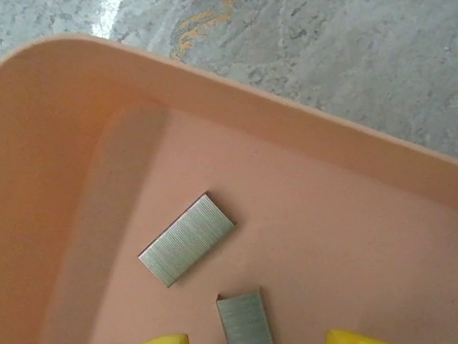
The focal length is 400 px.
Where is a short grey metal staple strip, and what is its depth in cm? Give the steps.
Position in the image: (248, 333)
Edges: (226, 340), (270, 329)
Size in pixels = sqrt((270 - 226)^2 + (340 - 329)^2) = 45 px
Physical size: about 1.3 cm
Depth = focal length * physical size / size in pixels = 400 * 1.3 / 45 = 11.6 cm
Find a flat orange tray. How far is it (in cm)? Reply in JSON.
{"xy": [40, 147], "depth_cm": 9.3}
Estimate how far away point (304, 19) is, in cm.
10.9
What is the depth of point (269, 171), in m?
0.114
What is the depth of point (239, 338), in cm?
11.5
